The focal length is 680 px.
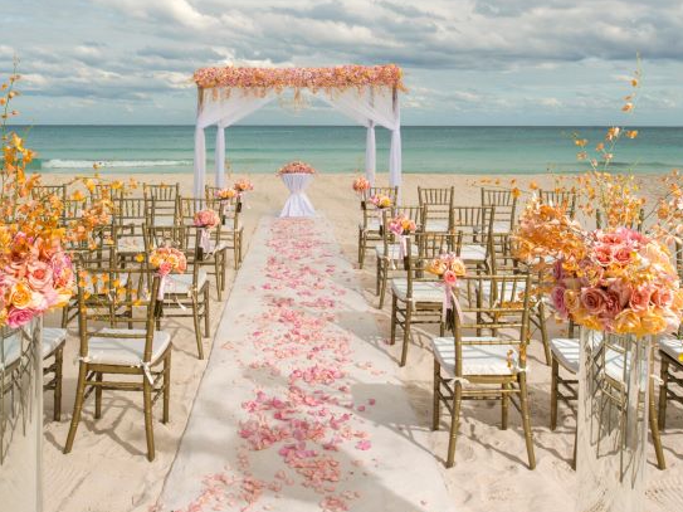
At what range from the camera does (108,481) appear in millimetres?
3333

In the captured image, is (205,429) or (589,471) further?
(205,429)

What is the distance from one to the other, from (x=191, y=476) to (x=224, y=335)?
2.36 meters

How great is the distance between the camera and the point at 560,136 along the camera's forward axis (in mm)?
57044

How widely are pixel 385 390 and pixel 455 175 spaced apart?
789 inches

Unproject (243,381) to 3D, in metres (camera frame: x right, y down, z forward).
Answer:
(-0.67, 0.86, 4.61)

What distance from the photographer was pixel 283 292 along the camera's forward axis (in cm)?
715

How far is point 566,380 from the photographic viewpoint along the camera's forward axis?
161 inches

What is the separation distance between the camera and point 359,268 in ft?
27.7

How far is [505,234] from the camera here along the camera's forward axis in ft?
20.5

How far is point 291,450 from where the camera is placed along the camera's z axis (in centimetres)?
360

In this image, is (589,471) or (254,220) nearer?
(589,471)

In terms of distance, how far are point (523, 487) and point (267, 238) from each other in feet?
25.2

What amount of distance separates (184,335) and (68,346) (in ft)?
3.07

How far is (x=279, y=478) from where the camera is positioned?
3.34 meters

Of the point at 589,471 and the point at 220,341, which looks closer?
the point at 589,471

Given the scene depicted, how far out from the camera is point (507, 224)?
379 inches

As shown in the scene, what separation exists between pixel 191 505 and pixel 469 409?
1975 millimetres

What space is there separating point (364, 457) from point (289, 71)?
8.86m

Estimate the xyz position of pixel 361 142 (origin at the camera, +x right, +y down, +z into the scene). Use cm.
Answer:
(135, -772, 4630)

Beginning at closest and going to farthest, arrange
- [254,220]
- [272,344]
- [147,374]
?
[147,374], [272,344], [254,220]

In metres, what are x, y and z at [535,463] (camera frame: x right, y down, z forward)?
(1.02, 1.09, 3.64)

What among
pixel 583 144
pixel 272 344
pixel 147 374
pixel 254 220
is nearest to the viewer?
pixel 583 144
